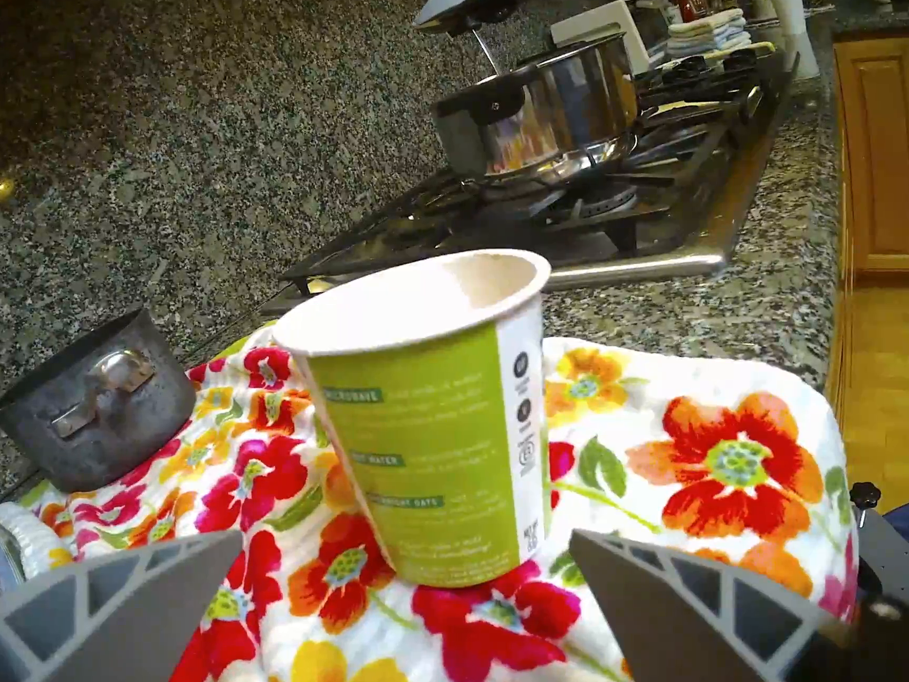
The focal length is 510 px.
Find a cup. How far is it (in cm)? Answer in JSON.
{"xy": [430, 428], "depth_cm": 13.7}
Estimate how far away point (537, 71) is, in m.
0.37
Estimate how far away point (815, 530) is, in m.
0.15
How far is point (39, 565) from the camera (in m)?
0.29
